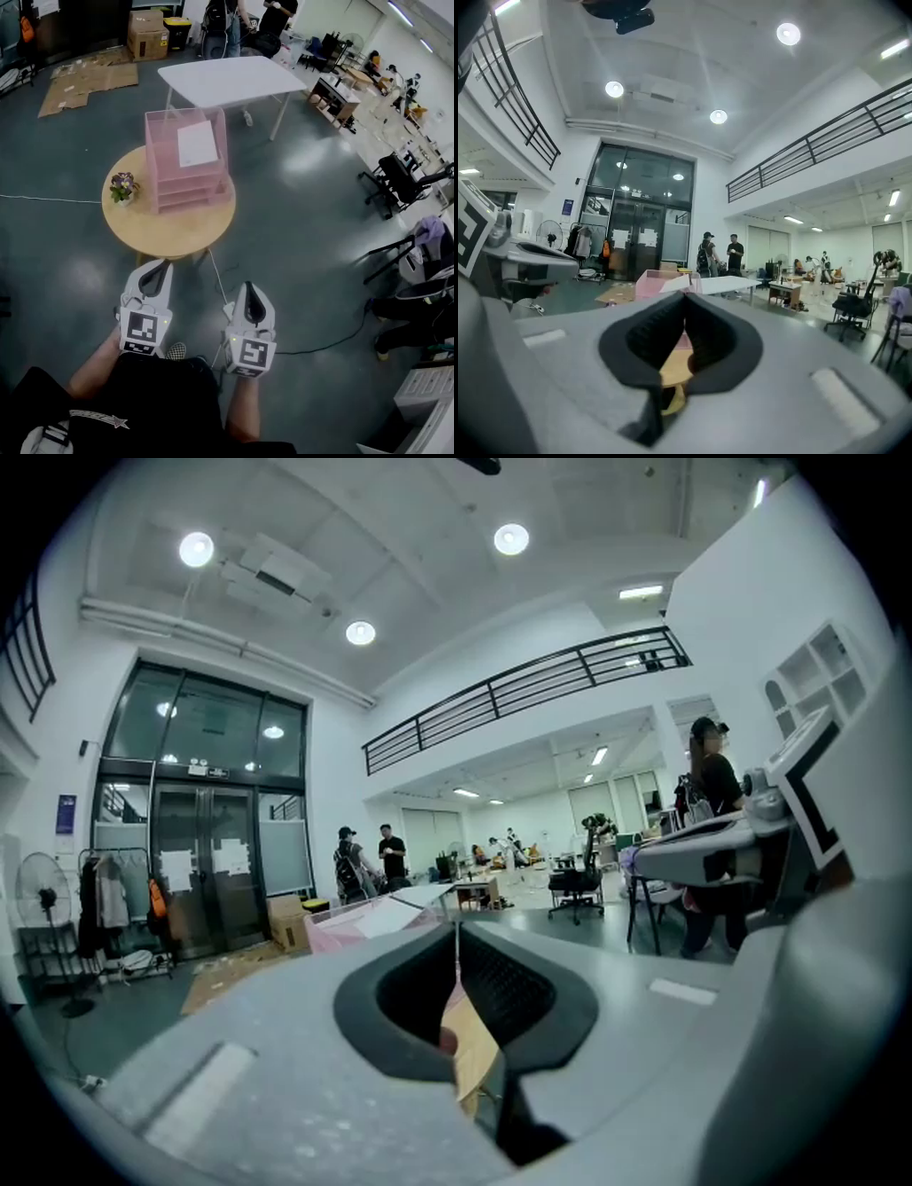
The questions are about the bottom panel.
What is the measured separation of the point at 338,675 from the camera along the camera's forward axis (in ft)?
12.343

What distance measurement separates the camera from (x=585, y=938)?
1.677m

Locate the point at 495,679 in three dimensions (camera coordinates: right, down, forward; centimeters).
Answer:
(68.0, -227.0, 312.3)

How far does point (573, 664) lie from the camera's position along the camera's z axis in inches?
100.94

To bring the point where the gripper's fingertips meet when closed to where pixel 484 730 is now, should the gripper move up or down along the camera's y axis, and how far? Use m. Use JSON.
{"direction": "up", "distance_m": 1.397}

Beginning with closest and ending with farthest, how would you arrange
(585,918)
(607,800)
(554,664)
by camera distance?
(585,918) < (554,664) < (607,800)

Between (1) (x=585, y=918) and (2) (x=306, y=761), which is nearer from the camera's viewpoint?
(1) (x=585, y=918)

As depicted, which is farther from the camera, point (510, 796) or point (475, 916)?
point (510, 796)

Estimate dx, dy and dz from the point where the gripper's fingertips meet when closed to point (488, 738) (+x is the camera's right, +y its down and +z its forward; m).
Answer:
(0.526, -1.249, 2.954)

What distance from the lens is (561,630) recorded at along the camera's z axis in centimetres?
263.2

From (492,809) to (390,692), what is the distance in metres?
4.360

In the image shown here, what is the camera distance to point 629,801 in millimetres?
5442

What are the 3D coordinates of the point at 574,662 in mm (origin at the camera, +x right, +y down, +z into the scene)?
(1817, -2355, 2533)

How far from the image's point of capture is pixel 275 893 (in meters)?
2.788

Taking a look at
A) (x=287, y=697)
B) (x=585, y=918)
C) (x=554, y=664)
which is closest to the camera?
(x=585, y=918)

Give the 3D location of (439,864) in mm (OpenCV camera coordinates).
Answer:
(-403, 1308, 6044)

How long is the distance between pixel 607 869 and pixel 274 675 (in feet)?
26.707

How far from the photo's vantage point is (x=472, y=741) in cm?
319.5

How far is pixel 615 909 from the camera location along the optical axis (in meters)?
2.061

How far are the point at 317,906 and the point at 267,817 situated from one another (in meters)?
1.694

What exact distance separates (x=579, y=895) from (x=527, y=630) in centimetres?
426.1

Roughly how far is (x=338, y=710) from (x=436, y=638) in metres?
2.544

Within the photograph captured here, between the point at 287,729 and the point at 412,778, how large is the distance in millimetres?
2699

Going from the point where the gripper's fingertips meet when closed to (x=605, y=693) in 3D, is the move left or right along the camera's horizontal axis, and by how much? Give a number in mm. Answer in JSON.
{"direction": "right", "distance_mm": 2011}

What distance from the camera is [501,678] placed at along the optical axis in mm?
3114

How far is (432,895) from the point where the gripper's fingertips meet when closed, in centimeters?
162.0

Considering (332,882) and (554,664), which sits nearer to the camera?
(554,664)
